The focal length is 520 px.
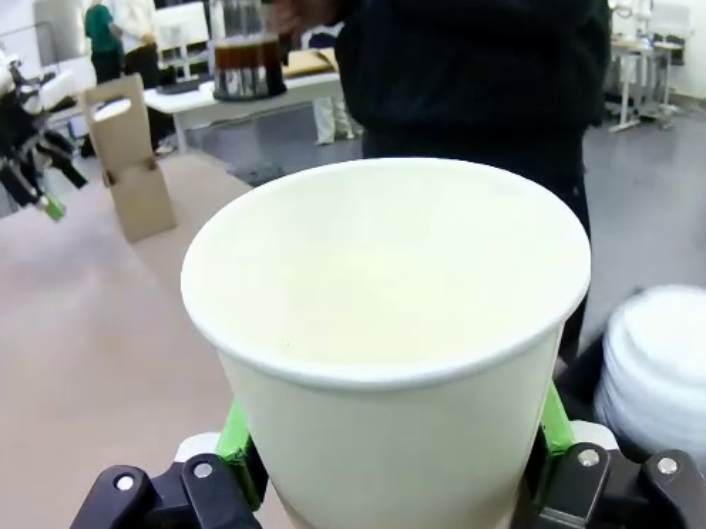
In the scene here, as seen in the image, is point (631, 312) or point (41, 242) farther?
point (41, 242)

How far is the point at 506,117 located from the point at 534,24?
0.11 meters

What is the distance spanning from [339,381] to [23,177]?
2.104 feet

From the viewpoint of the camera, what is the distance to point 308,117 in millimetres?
5163

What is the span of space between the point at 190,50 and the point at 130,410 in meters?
5.32

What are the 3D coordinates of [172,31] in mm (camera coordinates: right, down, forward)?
(-1807, -2294, 4607)

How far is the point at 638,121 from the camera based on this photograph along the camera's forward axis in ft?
14.62

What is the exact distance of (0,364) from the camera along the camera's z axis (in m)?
0.48

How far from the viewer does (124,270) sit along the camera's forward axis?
650 millimetres

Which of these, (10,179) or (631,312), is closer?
(631,312)

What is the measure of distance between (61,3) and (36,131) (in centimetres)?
626.0

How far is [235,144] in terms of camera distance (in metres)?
4.53

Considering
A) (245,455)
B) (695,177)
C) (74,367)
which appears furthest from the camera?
(695,177)

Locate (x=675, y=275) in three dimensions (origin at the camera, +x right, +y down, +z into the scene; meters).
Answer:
(1.519, 0.057, 2.133)

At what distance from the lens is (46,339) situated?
1.728 feet

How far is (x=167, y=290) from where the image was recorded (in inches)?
23.56

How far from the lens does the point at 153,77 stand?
12.782ft

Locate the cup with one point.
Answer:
(389, 313)
